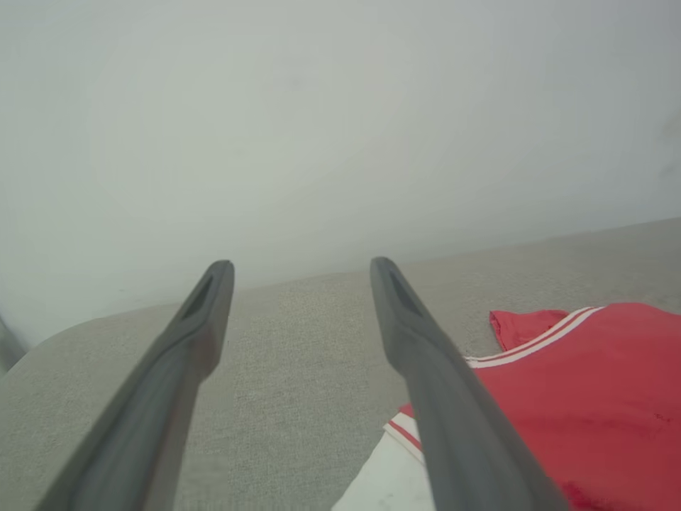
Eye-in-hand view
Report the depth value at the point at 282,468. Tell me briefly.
Somewhere near 9.2 inches.
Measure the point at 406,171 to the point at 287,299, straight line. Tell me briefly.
Roughly 13.5 inches.
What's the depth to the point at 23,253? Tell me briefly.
Roughly 22.7 inches.
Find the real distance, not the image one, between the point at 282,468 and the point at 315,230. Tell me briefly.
The distance is about 18.0 inches.
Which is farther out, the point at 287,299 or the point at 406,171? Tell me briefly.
Looks like the point at 406,171.
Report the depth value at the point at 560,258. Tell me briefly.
18.0 inches or so.
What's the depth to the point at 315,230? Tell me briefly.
Depth: 25.5 inches.
